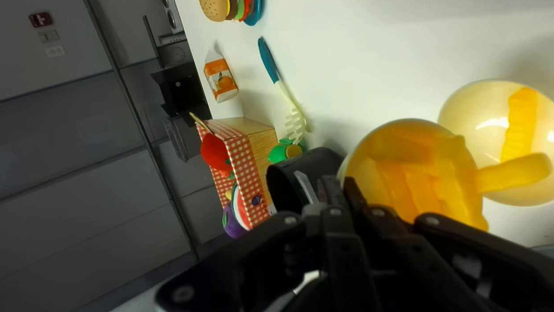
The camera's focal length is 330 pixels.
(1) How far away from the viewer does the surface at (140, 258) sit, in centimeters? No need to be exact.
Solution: 292 cm
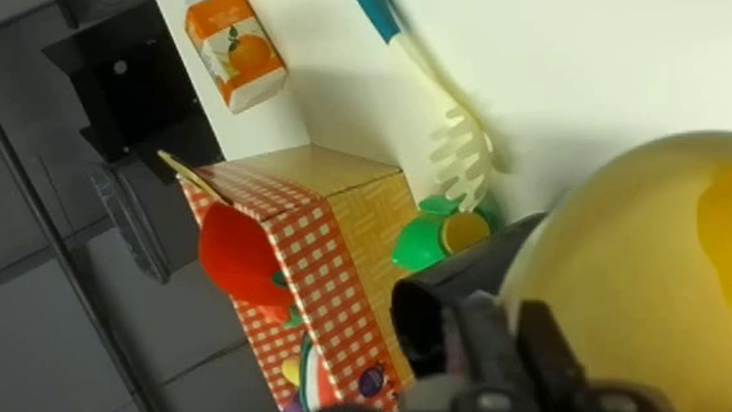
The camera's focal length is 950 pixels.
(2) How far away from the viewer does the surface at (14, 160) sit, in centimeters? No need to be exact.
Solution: 263 cm
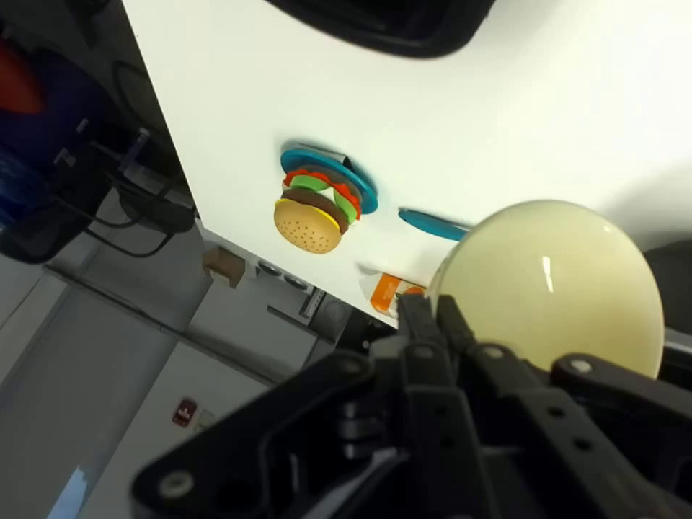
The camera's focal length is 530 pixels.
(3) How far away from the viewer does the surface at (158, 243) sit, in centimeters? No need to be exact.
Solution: 256 cm
